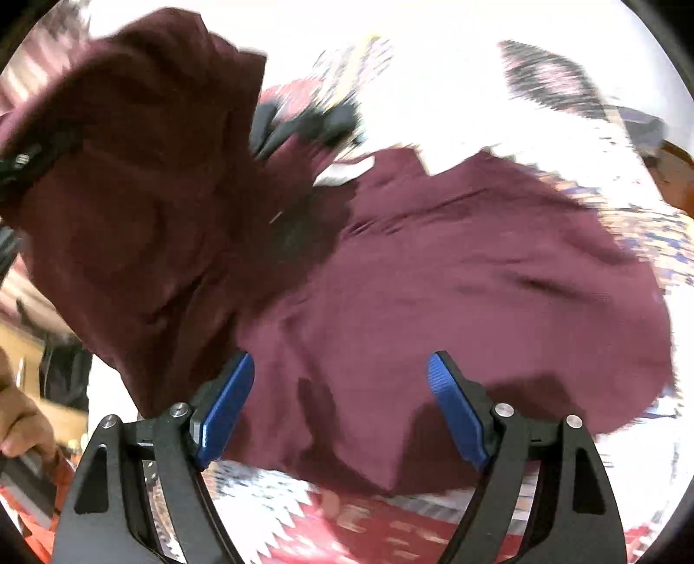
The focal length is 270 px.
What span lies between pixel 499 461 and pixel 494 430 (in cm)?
1.5

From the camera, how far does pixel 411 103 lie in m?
0.274

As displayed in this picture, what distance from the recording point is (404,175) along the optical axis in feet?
0.775

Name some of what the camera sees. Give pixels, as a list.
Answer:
- large maroon garment (433, 269)
- patterned bedspread (329, 508)

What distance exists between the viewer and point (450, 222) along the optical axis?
0.650 ft

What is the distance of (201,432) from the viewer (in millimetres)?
62

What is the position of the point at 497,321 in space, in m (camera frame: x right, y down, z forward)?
(0.101, 0.022, 0.148)

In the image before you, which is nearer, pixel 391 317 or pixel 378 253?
pixel 391 317

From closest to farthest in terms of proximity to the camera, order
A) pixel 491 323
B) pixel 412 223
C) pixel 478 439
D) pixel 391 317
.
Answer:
pixel 478 439
pixel 491 323
pixel 391 317
pixel 412 223

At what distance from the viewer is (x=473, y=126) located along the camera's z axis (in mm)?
229

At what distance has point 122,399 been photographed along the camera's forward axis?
0.260 m

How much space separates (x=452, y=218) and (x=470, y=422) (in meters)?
0.172

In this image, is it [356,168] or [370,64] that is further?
[370,64]

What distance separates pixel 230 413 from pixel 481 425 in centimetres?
8.1

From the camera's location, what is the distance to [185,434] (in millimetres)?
62

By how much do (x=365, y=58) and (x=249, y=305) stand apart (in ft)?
1.810

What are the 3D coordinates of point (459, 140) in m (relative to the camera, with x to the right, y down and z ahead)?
(0.128, -0.155, 0.231)

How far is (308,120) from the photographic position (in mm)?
275
